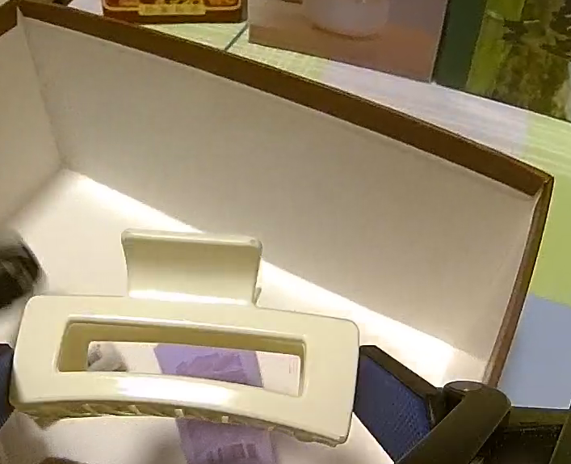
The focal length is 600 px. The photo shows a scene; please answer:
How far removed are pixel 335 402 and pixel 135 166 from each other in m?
0.208

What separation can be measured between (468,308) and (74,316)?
6.87 inches

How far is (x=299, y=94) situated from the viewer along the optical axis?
0.217 meters

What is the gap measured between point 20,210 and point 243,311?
224 mm

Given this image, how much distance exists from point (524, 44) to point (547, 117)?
0.060 m

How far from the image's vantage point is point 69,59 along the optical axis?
0.260m

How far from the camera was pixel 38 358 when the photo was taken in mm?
121

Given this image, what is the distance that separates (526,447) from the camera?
0.086 metres

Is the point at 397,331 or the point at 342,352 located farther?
the point at 397,331

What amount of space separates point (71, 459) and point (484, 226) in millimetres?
187

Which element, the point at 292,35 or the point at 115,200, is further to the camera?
the point at 292,35

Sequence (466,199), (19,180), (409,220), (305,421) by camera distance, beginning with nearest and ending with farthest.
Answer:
(305,421) < (466,199) < (409,220) < (19,180)

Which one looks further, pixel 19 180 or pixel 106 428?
pixel 19 180

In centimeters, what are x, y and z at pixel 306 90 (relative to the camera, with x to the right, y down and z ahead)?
(0.8, -5.1, 21.5)

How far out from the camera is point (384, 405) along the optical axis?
11.8cm

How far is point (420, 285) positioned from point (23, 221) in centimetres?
20.9

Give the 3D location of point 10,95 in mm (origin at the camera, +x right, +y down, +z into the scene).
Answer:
(-134, -67, 269)

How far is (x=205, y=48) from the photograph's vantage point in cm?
22.3

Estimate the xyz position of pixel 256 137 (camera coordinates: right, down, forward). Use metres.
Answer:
(-0.011, -0.038, 0.241)

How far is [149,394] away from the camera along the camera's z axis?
0.392 ft

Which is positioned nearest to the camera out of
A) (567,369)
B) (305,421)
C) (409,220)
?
(305,421)

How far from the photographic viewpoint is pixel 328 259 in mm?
274

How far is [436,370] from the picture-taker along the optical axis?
0.268 meters
